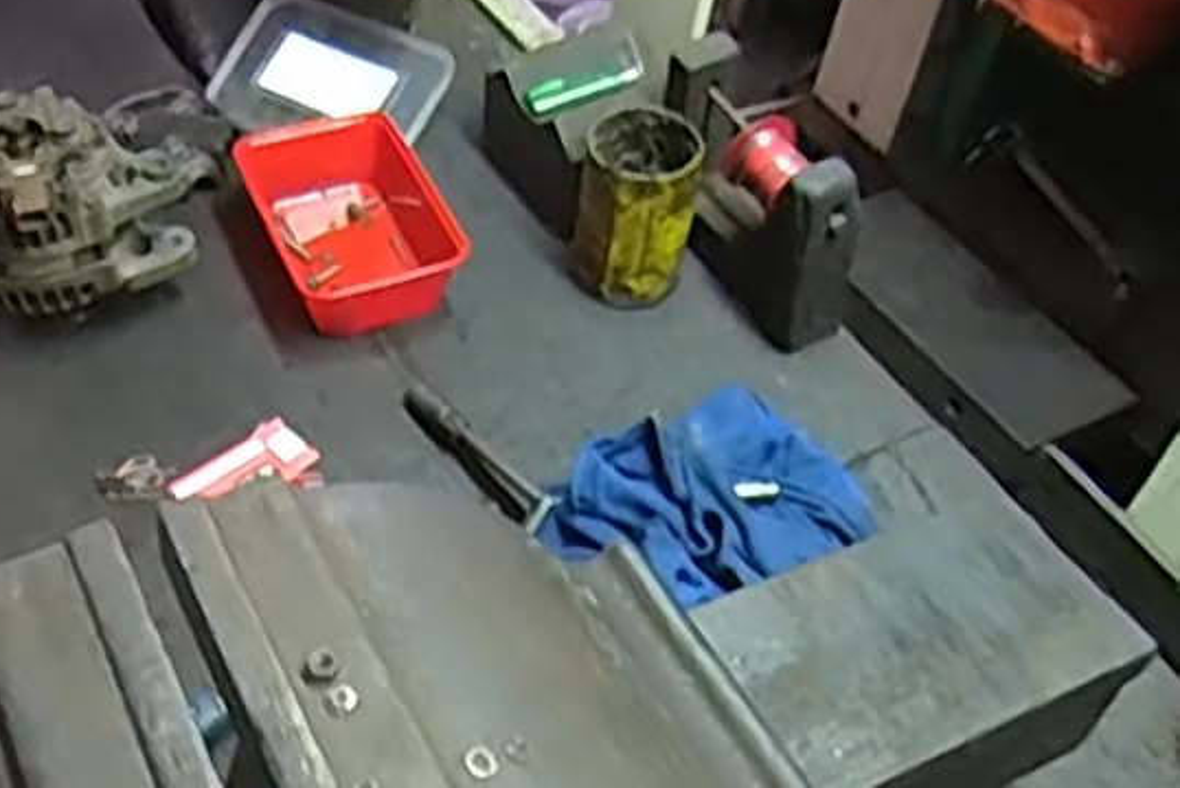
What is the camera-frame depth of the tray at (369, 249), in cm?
94.5
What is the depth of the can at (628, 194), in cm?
91.8
